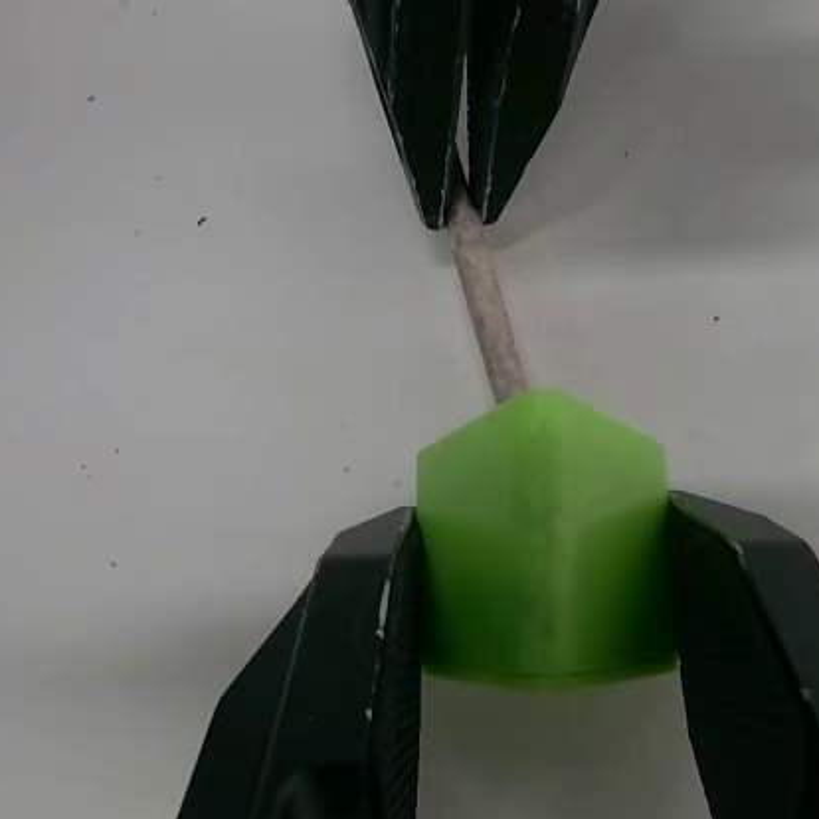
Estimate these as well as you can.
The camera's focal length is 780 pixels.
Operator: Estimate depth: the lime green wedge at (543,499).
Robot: The lime green wedge at (543,499) sits about 3.1 inches away.
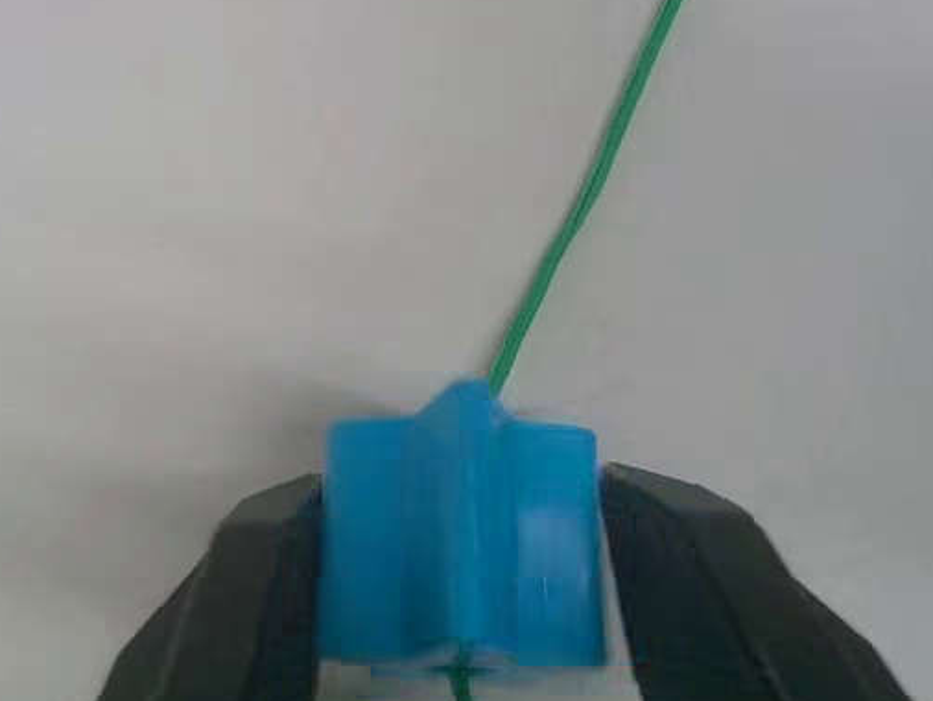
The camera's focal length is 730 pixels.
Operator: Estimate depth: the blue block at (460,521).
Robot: The blue block at (460,521) sits about 3.0 inches away.
